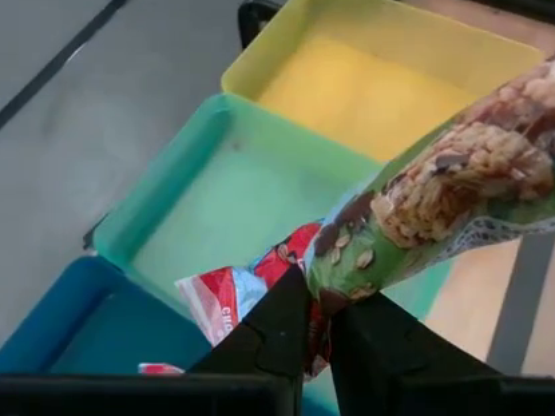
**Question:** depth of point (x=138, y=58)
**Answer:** About 174.1 cm from the camera.

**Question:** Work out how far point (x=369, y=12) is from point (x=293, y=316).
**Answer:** Close to 47.4 cm.

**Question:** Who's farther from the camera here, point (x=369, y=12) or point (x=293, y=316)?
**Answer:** Point (x=369, y=12) is further.

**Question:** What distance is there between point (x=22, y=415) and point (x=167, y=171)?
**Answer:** Roughly 37.7 cm.

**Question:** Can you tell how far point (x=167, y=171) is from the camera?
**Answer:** About 40.0 cm.

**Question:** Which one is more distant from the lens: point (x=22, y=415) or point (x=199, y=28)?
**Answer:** Point (x=199, y=28), by depth.

